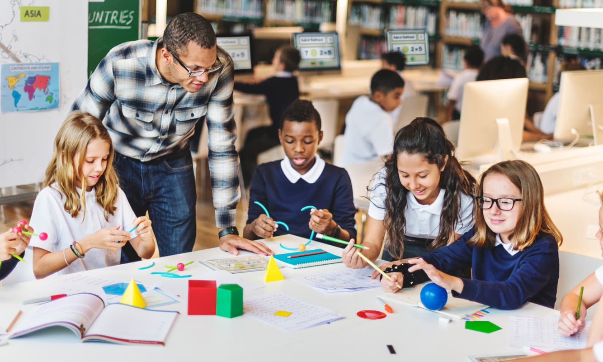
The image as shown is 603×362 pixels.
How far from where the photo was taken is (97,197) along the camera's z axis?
88.3 inches

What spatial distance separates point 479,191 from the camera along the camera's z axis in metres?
2.06

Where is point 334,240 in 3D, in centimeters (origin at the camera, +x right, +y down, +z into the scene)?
(10, 18, 207)

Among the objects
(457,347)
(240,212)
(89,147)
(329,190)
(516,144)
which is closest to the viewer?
(457,347)

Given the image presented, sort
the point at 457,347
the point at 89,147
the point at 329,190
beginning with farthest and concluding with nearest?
the point at 329,190
the point at 89,147
the point at 457,347

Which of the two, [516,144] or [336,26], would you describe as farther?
[336,26]

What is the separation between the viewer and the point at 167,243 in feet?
8.73

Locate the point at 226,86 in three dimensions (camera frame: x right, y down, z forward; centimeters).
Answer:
(-26, -33, 244)

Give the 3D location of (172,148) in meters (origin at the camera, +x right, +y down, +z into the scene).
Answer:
(-0.48, -0.12, 2.54)

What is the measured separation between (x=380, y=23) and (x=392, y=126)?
5.06 metres

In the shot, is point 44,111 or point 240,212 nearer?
point 44,111

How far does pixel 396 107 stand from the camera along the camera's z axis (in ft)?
15.0

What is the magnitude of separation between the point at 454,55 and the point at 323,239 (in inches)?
245

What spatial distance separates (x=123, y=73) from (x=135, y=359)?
1.19 meters

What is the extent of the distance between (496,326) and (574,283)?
759mm

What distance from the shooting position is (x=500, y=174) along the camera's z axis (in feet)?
6.58

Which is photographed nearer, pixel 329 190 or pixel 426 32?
pixel 329 190

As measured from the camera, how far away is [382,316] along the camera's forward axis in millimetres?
1721

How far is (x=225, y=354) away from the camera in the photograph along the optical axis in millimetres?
1456

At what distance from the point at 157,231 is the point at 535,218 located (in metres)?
1.41

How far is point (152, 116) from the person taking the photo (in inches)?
94.5

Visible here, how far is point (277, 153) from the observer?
488 cm

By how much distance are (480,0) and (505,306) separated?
582 cm
